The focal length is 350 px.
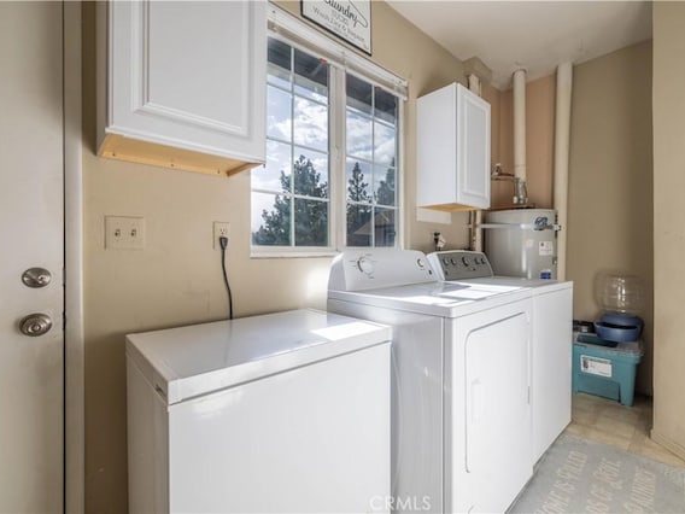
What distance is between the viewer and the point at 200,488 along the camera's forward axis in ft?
2.69

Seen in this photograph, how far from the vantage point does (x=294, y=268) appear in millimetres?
1708

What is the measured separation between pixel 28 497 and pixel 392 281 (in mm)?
1542

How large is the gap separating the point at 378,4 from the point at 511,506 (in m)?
2.81

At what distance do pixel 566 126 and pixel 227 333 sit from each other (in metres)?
3.11

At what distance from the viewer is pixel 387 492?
1.28m

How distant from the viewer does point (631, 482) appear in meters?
1.67

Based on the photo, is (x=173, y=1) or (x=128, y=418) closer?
(x=173, y=1)

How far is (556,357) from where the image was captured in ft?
6.24

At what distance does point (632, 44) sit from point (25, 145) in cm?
375

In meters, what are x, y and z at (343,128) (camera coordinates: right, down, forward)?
(0.01, -0.74, 2.00)

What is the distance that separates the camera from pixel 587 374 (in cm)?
260

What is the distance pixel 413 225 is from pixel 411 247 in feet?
0.53

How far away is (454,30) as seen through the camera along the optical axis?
8.00ft

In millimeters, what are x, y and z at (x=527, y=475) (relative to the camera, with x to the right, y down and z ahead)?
(903, 1065, 1656)

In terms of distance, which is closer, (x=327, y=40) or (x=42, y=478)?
(x=42, y=478)

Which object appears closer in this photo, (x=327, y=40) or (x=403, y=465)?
(x=403, y=465)

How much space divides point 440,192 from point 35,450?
7.22ft

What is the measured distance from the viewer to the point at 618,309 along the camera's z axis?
2.68 meters

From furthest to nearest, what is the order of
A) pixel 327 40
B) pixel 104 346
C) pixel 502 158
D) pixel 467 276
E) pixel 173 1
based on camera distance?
1. pixel 502 158
2. pixel 467 276
3. pixel 327 40
4. pixel 104 346
5. pixel 173 1

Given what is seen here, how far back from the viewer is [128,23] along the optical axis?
0.97 m

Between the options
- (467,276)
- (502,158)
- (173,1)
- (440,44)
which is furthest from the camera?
(502,158)

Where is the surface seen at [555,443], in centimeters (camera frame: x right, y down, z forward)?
(127, 111, 202)
